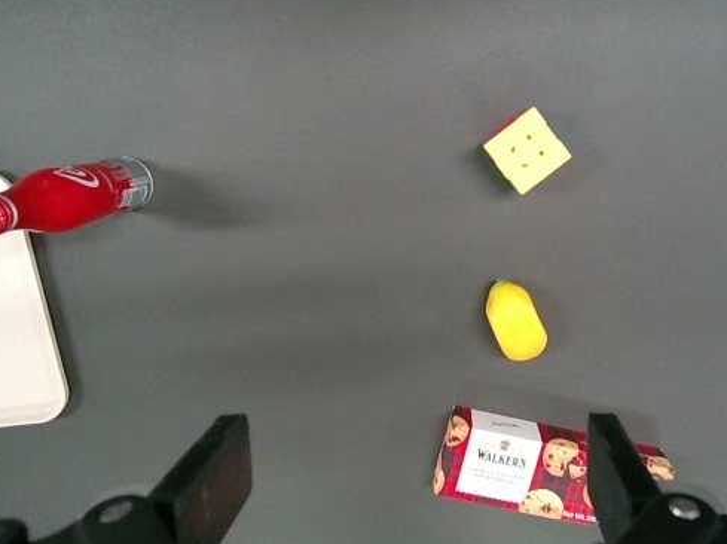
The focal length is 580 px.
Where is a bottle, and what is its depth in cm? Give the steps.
Position in the image: (57, 198)
Edges: (53, 168), (62, 230)
Apparent size = √((62 − 53)² + (230 − 168)²) = 63 px
Actual size ≈ 5.0 cm
Depth = focal length × actual size / apparent size = 580 × 5.0 / 63 = 46.0 cm
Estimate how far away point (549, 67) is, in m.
0.55
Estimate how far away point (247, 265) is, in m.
0.58
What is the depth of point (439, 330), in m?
0.60
